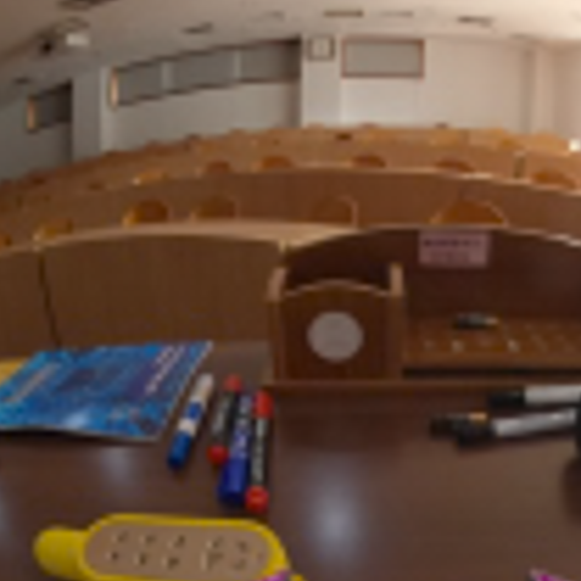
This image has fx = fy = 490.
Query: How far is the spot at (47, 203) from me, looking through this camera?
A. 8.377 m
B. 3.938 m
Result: B.
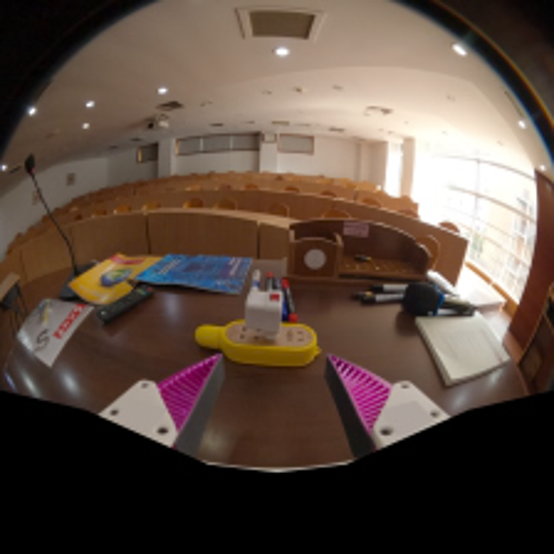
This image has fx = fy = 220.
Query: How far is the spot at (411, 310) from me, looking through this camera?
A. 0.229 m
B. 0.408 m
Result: B.
